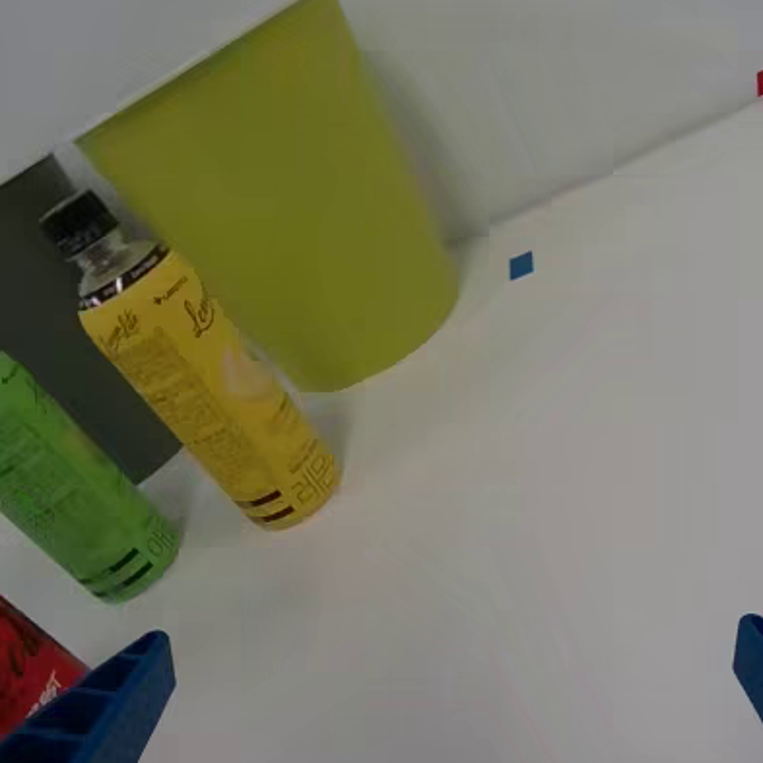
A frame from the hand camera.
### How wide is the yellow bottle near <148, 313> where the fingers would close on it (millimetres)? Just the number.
60

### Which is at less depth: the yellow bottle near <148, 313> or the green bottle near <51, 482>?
yellow bottle

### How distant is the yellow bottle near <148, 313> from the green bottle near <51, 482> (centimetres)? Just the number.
13.2

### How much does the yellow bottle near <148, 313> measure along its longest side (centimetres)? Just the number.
20.7

